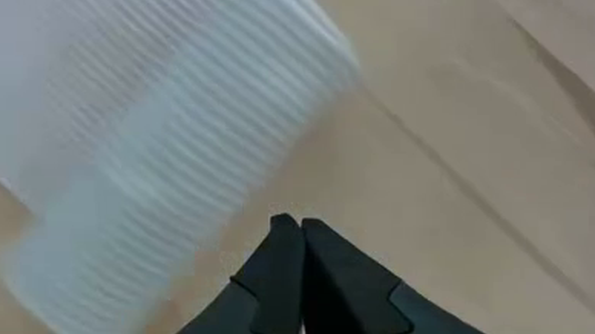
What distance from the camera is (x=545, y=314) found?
0.157 meters

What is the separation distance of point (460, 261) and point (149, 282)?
97 mm

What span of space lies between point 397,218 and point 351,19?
6.4cm

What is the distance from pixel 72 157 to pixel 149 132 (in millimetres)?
30

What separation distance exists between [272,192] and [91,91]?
67mm

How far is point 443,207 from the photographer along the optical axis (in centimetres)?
15.7

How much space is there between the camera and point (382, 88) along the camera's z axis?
6.16 inches

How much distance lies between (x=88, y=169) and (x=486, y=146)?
0.125 metres

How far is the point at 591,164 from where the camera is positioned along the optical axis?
156mm

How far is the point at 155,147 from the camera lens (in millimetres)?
150

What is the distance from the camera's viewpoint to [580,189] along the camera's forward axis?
156 millimetres

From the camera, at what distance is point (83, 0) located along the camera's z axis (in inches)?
6.20

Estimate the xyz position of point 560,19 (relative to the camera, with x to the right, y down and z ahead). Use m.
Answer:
(0.080, -0.045, 0.155)

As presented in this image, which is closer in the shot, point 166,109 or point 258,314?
point 258,314

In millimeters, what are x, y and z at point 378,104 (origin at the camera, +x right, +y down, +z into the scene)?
(25, -19, 157)

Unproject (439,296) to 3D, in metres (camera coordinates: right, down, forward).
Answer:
(0.044, 0.040, 0.158)

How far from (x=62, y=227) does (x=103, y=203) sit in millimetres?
17

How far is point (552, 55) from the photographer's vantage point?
0.509 feet

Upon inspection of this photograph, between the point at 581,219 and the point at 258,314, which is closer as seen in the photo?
the point at 258,314

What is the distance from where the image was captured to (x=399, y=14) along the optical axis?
0.511 ft

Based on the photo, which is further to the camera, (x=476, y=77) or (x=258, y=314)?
(x=476, y=77)
